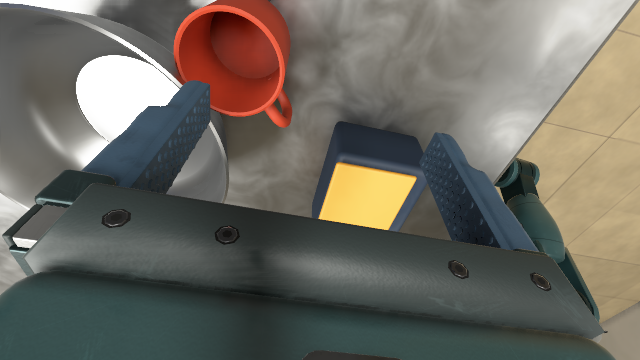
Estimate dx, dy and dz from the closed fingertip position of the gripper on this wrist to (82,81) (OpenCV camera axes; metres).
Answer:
(-0.269, -0.084, 0.186)

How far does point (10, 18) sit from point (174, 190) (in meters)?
0.22

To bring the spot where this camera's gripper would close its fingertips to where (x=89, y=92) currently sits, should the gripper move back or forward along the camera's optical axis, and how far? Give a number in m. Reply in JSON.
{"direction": "forward", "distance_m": 0.194}

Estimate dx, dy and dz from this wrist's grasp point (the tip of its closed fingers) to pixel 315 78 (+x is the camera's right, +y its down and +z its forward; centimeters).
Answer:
(-0.7, -8.8, 18.8)

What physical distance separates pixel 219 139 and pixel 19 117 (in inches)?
9.52

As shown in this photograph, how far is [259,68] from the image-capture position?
326 mm

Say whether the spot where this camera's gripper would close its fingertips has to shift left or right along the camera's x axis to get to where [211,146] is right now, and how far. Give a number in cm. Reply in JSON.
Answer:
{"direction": "left", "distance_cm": 13.6}

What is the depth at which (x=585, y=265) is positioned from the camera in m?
2.06

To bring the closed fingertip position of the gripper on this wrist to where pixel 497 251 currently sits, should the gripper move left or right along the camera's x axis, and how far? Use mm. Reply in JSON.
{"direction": "right", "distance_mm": 42}

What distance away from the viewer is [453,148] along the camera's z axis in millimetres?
140

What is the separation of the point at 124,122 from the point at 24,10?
0.560ft

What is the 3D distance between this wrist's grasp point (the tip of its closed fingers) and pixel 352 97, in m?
0.22

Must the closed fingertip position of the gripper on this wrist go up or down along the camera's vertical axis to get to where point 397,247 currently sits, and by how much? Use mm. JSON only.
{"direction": "down", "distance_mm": 42}

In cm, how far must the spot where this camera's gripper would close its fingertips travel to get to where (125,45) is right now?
17.8

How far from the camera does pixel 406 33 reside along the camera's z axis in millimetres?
308

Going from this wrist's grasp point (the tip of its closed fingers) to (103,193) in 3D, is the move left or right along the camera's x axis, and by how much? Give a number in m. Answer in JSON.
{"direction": "left", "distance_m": 0.046}

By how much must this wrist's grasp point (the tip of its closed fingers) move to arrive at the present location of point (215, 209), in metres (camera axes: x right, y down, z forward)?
(-0.024, 0.033, -0.086)

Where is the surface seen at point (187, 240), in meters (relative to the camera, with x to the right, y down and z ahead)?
(-0.025, 0.011, 0.057)

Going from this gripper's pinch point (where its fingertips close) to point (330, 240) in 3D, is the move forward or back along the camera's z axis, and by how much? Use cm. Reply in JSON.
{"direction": "back", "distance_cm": 8.6}

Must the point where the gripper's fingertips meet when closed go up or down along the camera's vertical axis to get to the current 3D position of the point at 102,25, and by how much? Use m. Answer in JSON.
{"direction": "up", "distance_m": 0.089}
